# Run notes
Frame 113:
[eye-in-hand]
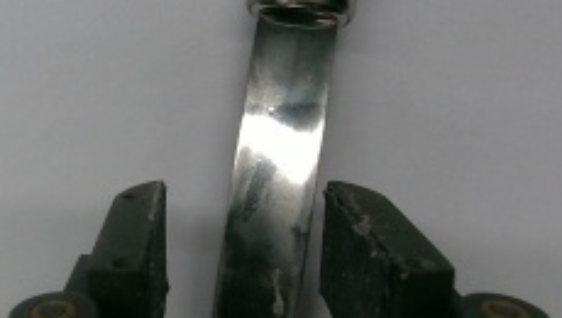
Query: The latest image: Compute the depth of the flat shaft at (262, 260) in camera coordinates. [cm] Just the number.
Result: 9.2
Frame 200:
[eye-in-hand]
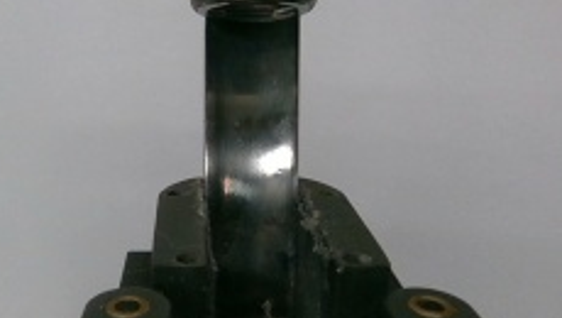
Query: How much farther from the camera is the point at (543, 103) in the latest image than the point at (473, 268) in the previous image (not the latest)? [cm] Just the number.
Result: 10.1
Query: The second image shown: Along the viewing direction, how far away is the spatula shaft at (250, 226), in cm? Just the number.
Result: 8.9
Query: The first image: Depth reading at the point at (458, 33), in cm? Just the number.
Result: 12.4
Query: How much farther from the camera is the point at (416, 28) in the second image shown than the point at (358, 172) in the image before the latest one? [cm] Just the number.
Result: 12.6
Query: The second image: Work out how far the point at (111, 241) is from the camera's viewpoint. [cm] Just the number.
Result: 19.6
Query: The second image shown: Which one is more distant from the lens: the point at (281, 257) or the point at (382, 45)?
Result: point at (382, 45)
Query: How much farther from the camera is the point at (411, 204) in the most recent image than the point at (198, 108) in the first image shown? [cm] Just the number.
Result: 8.0
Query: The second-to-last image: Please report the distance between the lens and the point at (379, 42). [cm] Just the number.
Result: 12.3
